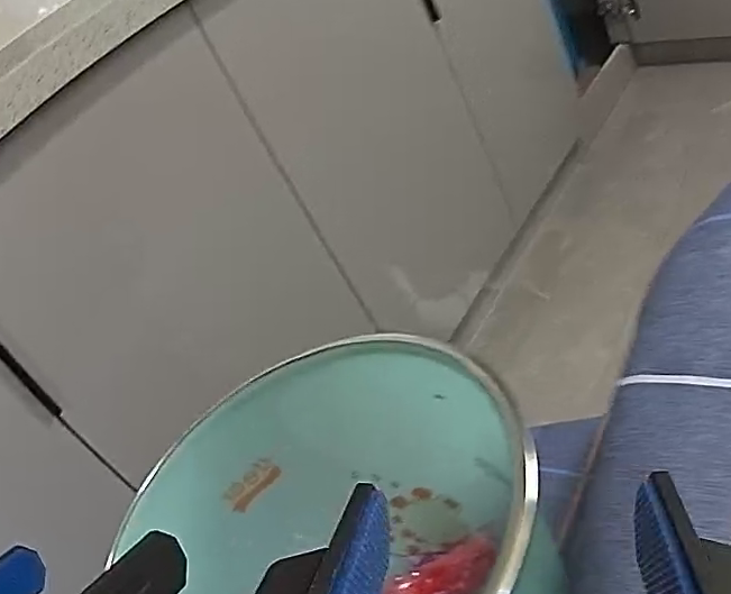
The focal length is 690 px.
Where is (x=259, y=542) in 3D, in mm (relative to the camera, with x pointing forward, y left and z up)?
(384, 65, -141)

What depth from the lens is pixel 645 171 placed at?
136.7cm

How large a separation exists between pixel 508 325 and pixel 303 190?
19.90 inches

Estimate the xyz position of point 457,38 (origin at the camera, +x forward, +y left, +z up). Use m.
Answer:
(1.079, -0.138, 0.424)

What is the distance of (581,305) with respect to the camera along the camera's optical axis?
116.2 centimetres

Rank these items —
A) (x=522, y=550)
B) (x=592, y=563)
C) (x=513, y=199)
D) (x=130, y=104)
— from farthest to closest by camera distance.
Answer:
1. (x=513, y=199)
2. (x=130, y=104)
3. (x=522, y=550)
4. (x=592, y=563)

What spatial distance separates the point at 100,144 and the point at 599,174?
3.591ft

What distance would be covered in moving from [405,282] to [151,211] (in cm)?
44.2

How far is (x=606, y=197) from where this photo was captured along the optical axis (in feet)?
4.44

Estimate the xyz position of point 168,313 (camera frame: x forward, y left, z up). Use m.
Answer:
(0.732, 0.214, -0.017)

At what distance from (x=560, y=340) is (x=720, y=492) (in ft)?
3.19

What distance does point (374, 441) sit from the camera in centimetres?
38.4

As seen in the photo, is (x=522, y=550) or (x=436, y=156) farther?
(x=436, y=156)

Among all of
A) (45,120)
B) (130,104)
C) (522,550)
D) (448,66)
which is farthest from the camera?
(448,66)

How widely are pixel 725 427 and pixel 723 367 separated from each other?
0.084 ft

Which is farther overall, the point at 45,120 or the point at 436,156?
the point at 436,156

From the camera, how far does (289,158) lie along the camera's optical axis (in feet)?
2.76

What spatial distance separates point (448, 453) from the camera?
366mm

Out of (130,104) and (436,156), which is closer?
(130,104)

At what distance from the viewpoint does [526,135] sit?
50.10 inches

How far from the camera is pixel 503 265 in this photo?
1246 mm

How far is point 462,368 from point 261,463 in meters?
0.15

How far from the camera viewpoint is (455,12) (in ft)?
3.50
